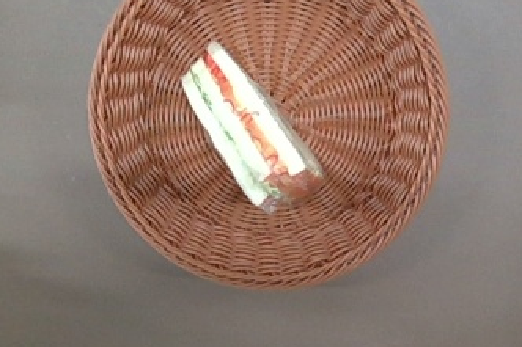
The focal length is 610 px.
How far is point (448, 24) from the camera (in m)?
0.529
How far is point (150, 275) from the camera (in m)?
0.597
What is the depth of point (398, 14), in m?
0.475
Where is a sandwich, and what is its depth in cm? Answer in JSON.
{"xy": [250, 132], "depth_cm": 45.6}
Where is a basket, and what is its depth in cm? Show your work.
Location: (379, 192)
Edges: (88, 108), (447, 108)
Apparent size = 447 - 88 = 359 px
True size ≈ 29.0 cm
Distance from the camera = focal length × true size / apparent size = 610 × 29.0 / 359 = 49.3 cm
